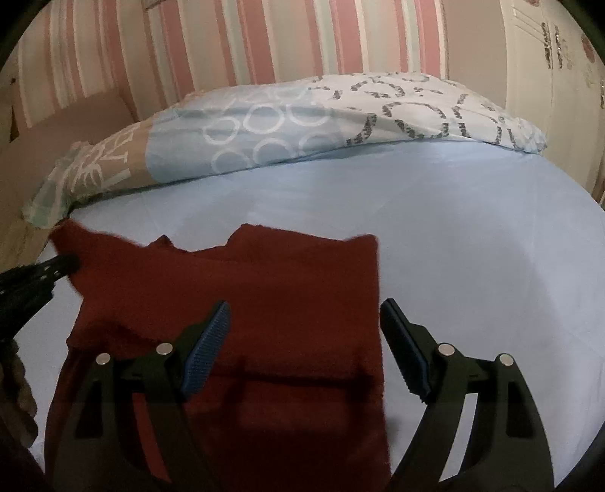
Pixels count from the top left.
3D dist point (x=325, y=386) to point (x=297, y=307): 75 millimeters
lens-to-point (x=376, y=126) distance: 443 millimeters
more distant: point (x=445, y=293) or point (x=372, y=329): Point (x=445, y=293)
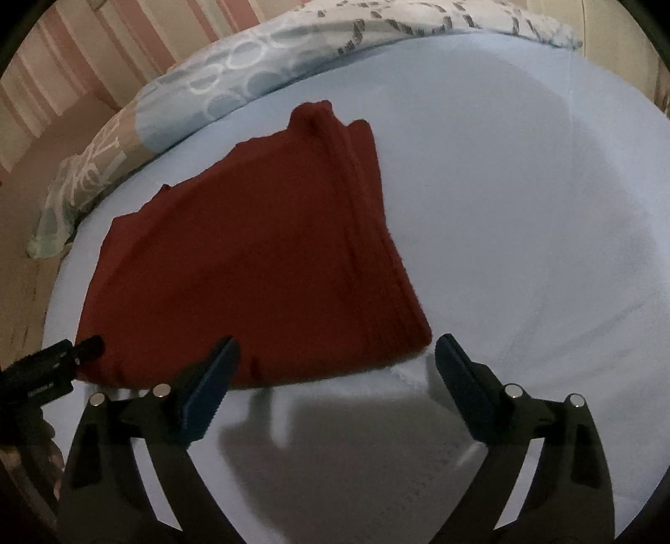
3D dist point (x=359, y=409) to point (x=277, y=233): 126 millimeters
lens-to-point (x=359, y=409) distance: 129 millimeters
more distant: point (x=474, y=243) or point (x=542, y=385): Point (x=474, y=243)
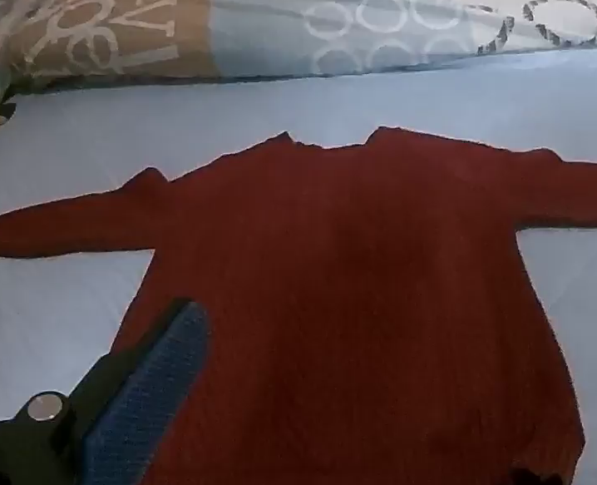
3D dist point (x=456, y=254) to point (x=317, y=446): 251 millimeters
lens-to-point (x=364, y=335) distance: 465 millimeters
more distant: point (x=210, y=165) or point (x=317, y=446): Point (x=210, y=165)
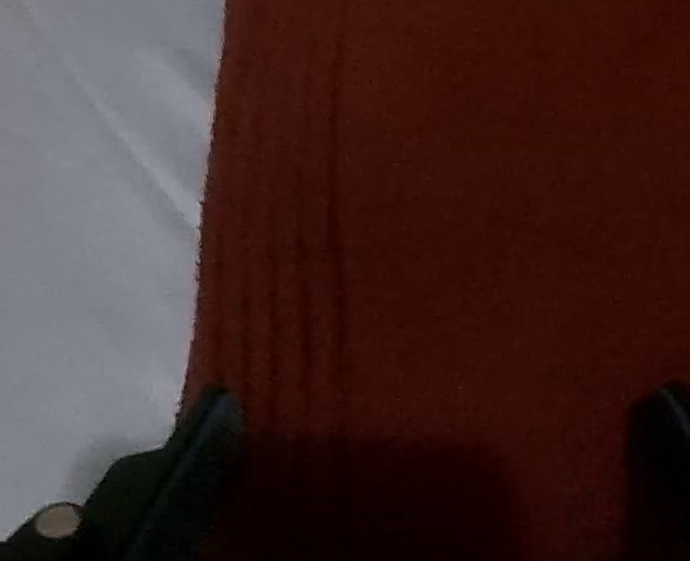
3D dist point (x=175, y=548) to point (x=661, y=217): 106 millimeters
lens-to-point (x=379, y=399) distance: 121 millimeters
more distant: point (x=19, y=180) or point (x=435, y=42): Point (x=19, y=180)
